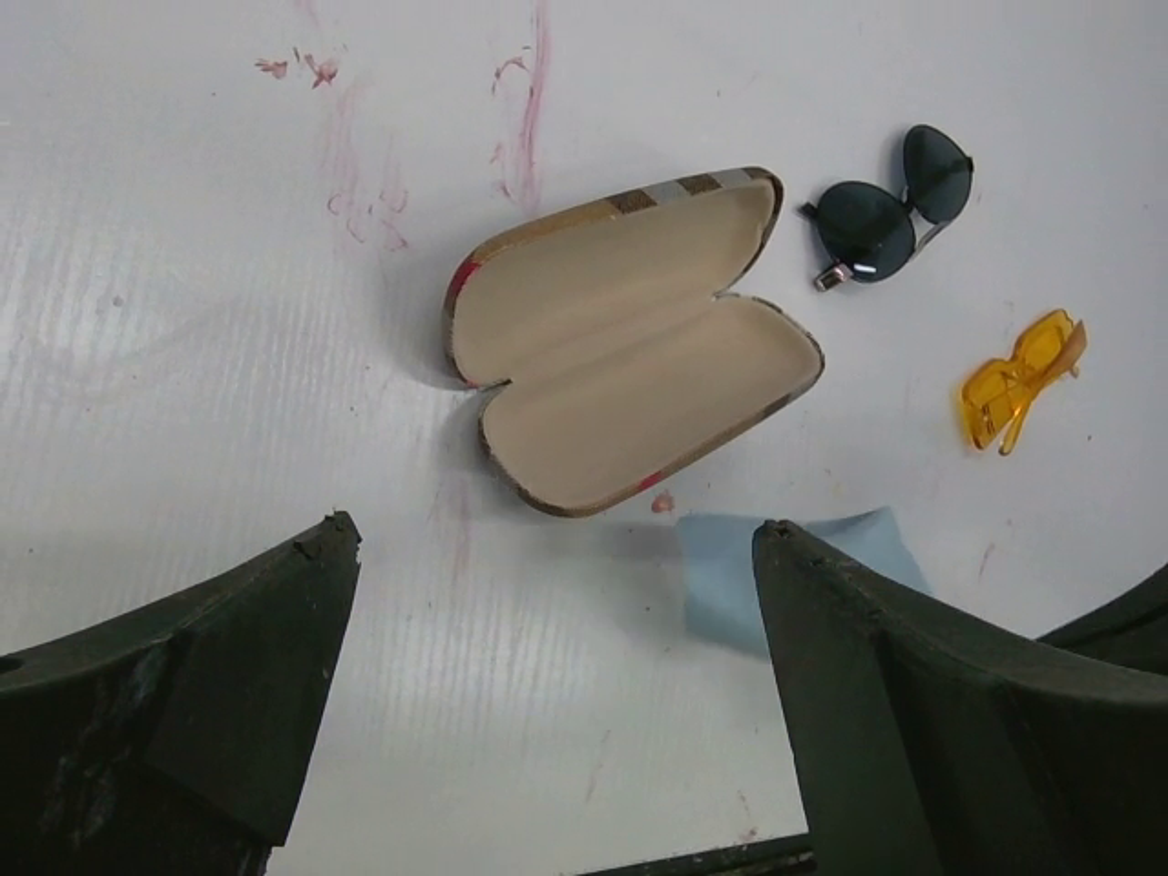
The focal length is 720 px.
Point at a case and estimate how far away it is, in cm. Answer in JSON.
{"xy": [610, 342], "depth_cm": 30.0}
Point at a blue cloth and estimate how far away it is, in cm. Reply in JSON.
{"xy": [723, 615], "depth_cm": 33.6}
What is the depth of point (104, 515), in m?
0.206
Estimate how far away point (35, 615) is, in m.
0.197
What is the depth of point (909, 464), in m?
0.415
